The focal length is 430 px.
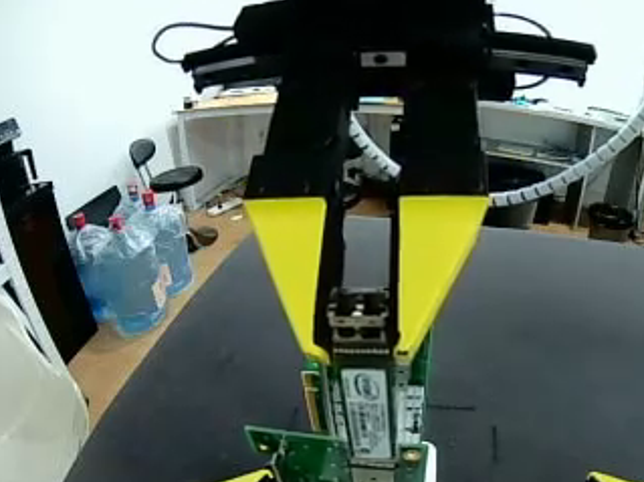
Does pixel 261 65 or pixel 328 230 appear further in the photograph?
pixel 261 65

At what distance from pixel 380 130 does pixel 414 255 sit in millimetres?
2718

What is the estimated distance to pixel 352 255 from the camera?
1.845 ft

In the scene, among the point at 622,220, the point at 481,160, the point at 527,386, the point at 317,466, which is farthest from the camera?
the point at 622,220

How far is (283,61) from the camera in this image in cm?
16.0

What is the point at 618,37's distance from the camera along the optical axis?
2078mm

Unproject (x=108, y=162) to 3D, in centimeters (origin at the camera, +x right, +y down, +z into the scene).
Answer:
(-124.5, -49.4, 220.7)

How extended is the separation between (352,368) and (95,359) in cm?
184.8

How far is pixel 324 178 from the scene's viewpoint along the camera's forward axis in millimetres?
133

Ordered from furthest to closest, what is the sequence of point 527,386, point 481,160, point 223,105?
1. point 223,105
2. point 527,386
3. point 481,160

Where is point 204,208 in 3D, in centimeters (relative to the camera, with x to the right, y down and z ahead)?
(-84.2, -25.0, 297.1)

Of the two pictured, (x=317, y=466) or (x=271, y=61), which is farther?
(x=271, y=61)

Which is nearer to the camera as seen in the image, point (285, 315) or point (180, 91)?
point (285, 315)

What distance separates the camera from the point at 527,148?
8.066 ft

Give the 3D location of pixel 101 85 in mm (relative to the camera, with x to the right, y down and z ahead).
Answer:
(-1264, -903, 2045)

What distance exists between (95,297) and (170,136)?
1.32m

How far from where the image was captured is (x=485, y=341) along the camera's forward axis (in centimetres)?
38.7

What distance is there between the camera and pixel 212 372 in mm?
384

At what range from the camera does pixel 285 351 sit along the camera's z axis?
40.1 centimetres

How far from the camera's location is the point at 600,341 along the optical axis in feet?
1.20

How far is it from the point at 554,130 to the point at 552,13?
83.1 cm

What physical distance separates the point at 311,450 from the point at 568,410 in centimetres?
26.8

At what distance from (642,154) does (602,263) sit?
7.164 ft
